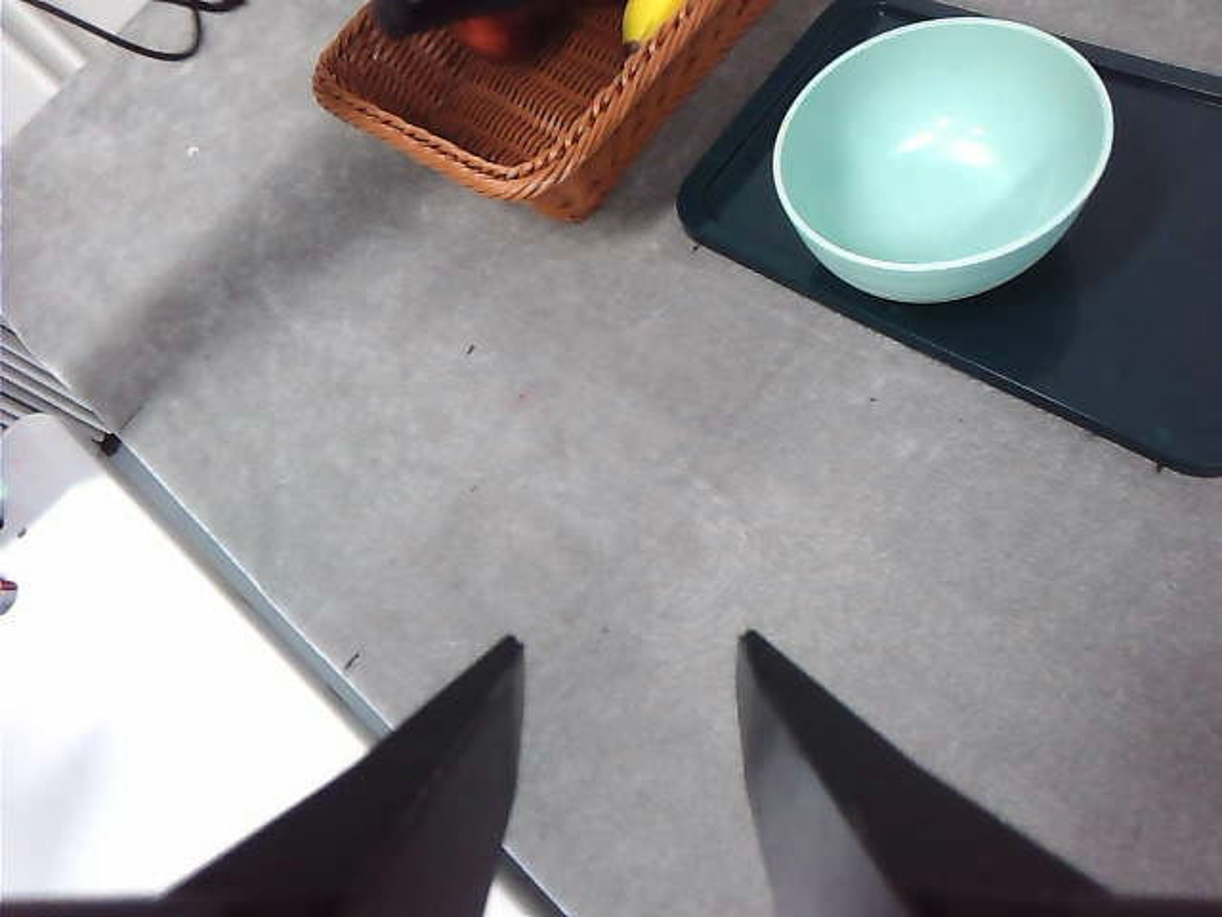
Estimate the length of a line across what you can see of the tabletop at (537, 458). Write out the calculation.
Real size ≈ 47.4 cm
Opposite edges: (144, 458), (1142, 458)
Size in pixels = 1142 − 144 = 998 px
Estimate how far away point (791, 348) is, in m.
0.376
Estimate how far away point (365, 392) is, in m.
0.441
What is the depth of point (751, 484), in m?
0.354
